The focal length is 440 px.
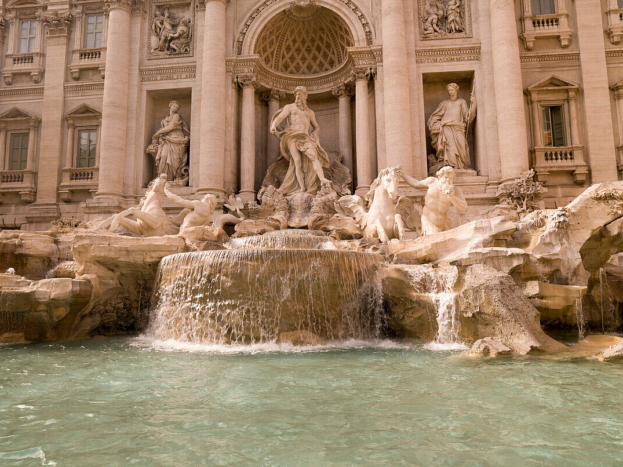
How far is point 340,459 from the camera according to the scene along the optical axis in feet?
8.55

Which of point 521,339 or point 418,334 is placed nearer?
point 521,339

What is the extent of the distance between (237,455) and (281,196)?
11.2 meters

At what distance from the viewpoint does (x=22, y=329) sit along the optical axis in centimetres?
749

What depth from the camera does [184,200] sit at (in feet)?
37.4

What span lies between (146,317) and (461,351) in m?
5.93

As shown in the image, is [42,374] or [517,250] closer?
[42,374]

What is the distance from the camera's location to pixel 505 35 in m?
13.9

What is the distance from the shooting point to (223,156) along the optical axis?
1483 cm

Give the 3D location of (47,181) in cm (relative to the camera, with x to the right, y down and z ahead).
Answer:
(-979, -192, 1641)

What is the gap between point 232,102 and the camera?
15.3 meters

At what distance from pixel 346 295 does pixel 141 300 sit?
4258mm

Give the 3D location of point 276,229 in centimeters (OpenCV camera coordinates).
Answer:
(-102, -11, 1277)

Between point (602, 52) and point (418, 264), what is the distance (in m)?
11.7

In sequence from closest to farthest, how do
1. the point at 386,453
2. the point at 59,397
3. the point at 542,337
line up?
1. the point at 386,453
2. the point at 59,397
3. the point at 542,337

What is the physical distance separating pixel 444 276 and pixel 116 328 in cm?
636

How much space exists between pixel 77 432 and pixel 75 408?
2.06 ft

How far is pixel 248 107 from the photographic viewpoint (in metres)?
15.3

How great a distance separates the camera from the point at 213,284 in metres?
7.26

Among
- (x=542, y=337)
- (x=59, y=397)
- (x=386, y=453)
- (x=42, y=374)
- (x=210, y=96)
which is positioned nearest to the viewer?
(x=386, y=453)

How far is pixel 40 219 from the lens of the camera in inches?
629

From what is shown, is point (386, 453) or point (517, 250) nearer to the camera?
point (386, 453)

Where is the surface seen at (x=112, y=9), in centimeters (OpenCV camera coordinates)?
(-715, -806, 1595)
